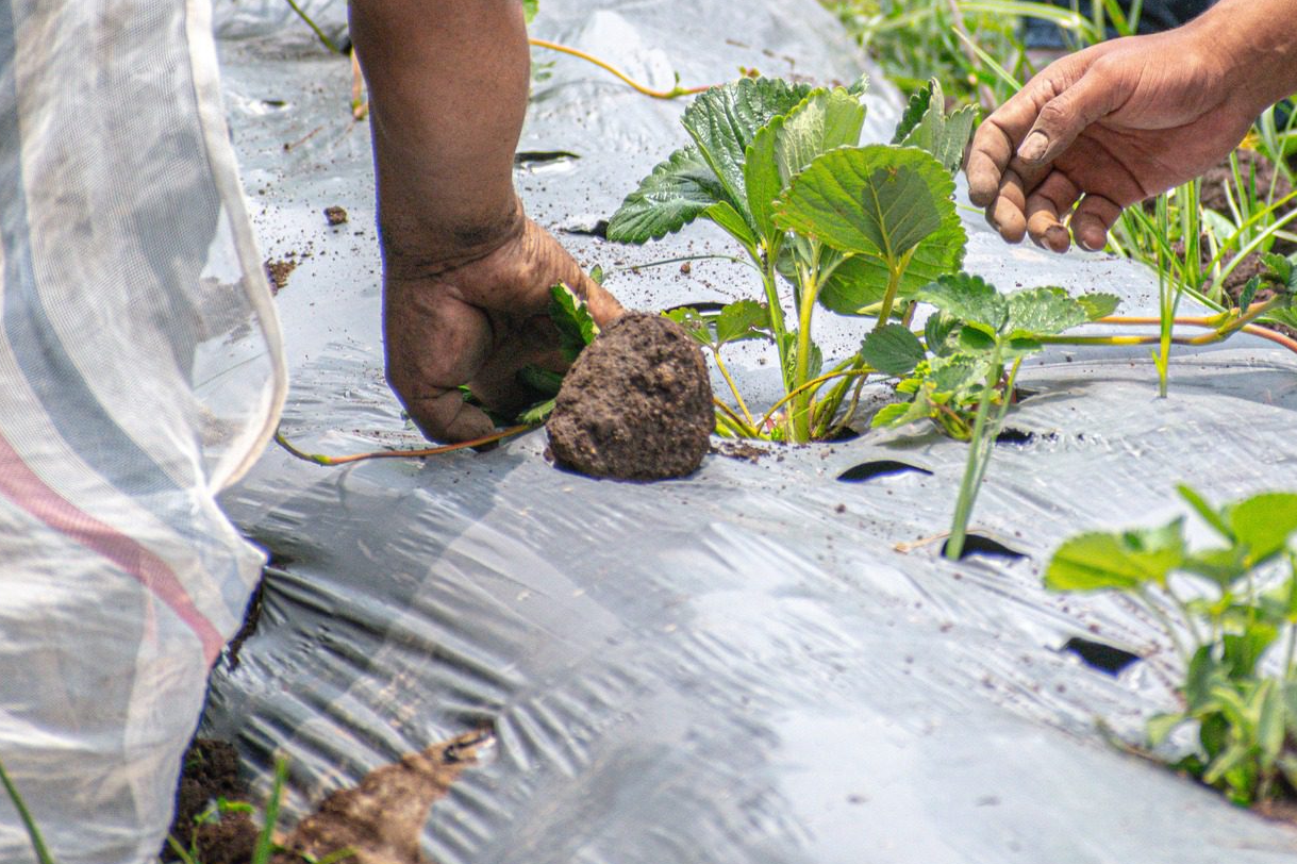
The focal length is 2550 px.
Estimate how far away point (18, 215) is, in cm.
101.4
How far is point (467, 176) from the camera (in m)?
1.195
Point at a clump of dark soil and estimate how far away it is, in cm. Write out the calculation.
Pixel: (634, 403)
Edges: (578, 470), (688, 337)
Size in pixels = √((688 - 578)² + (470 - 337)²) = 173 px
Actual size ≈ 7.7 cm
Depth = focal length × actual size / size in pixels = 2550 × 7.7 / 173 = 113.5 cm
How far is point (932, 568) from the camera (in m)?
1.053
